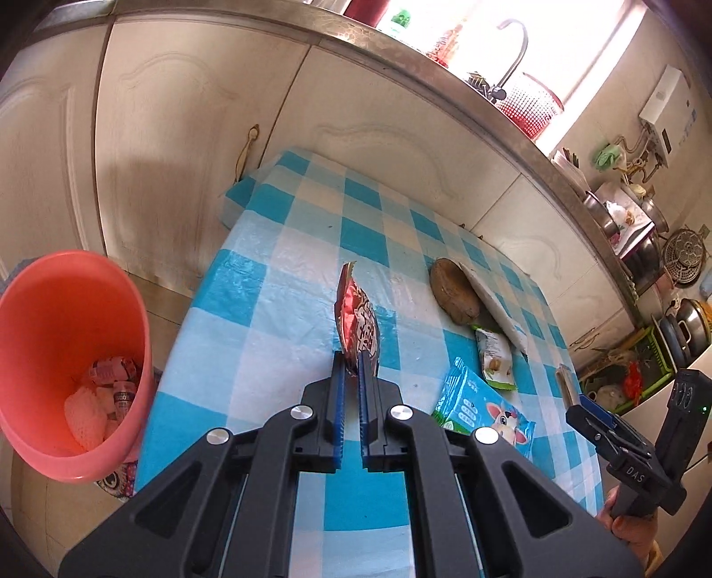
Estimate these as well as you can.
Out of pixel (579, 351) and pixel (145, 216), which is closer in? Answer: Looks like pixel (145, 216).
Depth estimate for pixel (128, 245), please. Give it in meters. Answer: Looks like 0.53m.
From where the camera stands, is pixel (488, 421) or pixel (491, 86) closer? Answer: Pixel (488, 421) is nearer the lens.
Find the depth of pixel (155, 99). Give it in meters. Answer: Approximately 0.29m.
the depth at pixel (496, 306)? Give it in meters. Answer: It's roughly 0.26m from the lens.
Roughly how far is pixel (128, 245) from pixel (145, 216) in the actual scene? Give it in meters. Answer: About 0.14m apart.
